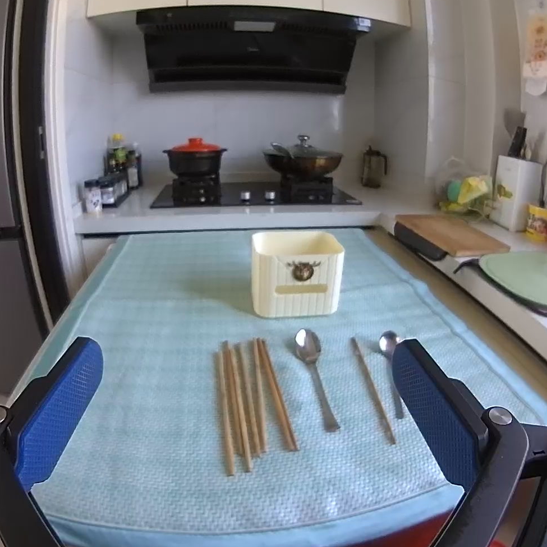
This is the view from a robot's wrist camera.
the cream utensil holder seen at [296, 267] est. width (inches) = 6.2
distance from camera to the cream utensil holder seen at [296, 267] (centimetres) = 58.1
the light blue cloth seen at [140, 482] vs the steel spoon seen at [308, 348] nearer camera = light blue cloth
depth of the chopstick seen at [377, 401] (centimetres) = 40.6
